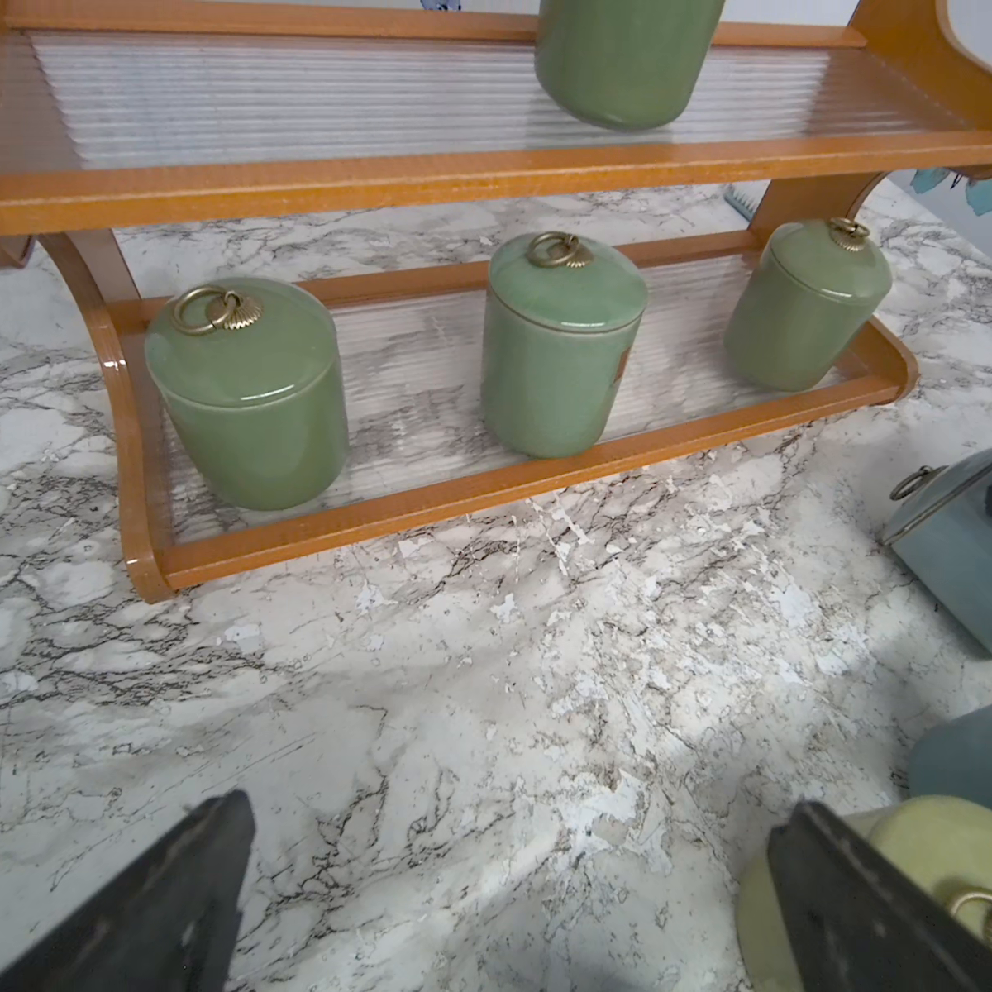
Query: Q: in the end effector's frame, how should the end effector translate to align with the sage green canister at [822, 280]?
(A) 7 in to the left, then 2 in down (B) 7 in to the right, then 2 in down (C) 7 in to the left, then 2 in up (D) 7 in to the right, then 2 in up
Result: D
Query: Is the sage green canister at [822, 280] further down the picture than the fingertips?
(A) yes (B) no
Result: B
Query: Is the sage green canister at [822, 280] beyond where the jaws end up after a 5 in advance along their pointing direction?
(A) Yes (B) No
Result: A
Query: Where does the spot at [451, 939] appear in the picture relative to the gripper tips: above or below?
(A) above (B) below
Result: B
